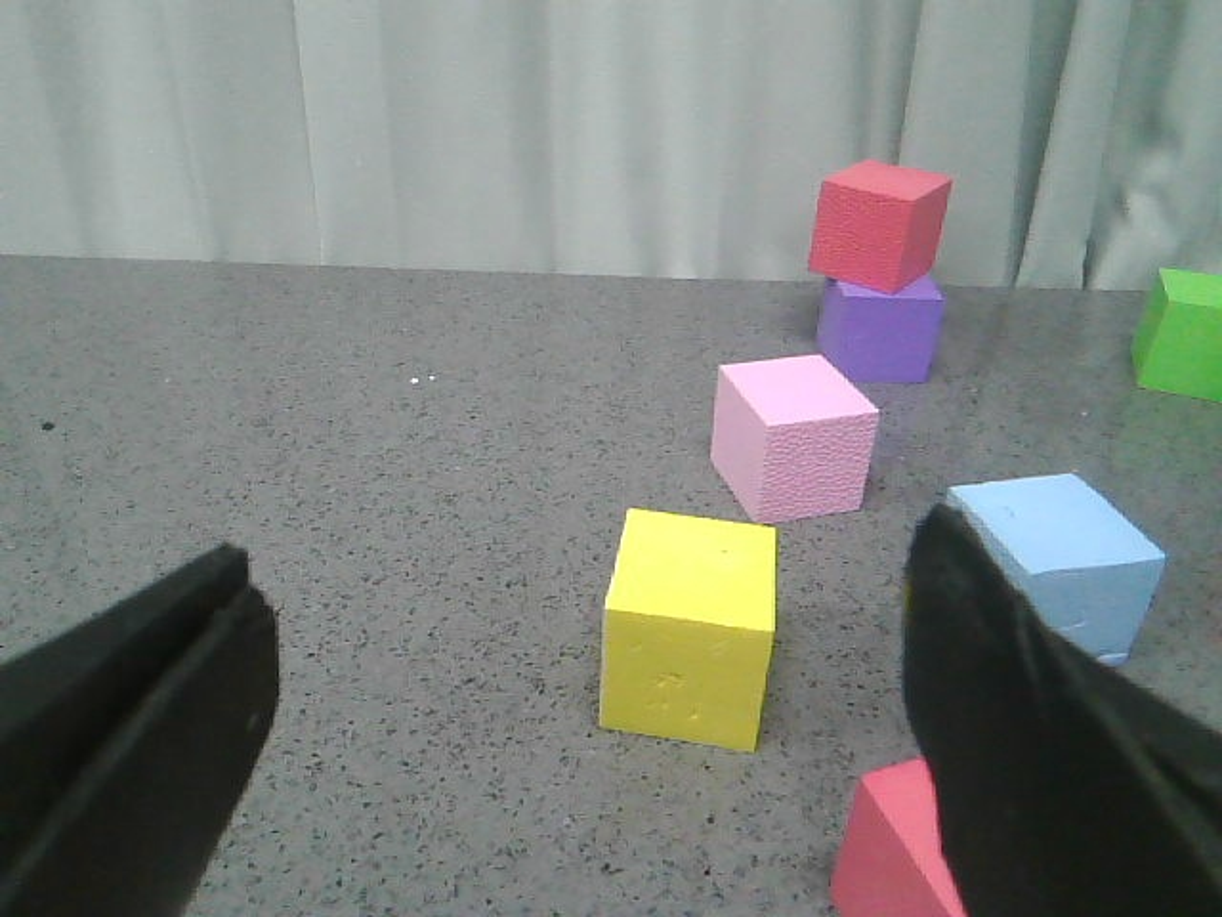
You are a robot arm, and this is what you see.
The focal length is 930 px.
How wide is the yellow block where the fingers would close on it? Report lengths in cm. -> 5.9
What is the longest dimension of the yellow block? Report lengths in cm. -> 8.2
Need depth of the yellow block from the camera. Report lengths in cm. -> 32.5
